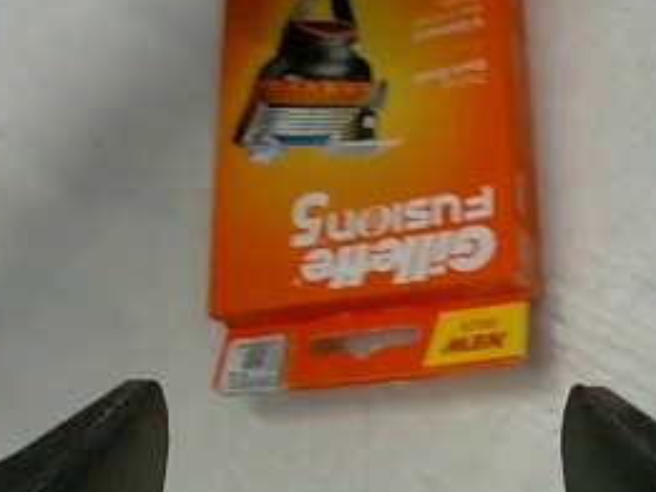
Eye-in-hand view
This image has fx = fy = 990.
Q: Out of pixel <74, 448> and pixel <310, 337>, which one is the farther away?
A: Comparing pixel <310, 337> and pixel <74, 448>, the more distant object is pixel <310, 337>.
Q: Could you estimate how far pixel <320, 299> is from the camera? No need to be exact.
A: The distance from the camera to pixel <320, 299> is 11 inches.
Q: From the camera, how far is pixel <235, 279>? No need to be exact.
A: In this image, the depth of pixel <235, 279> is roughly 12 inches.
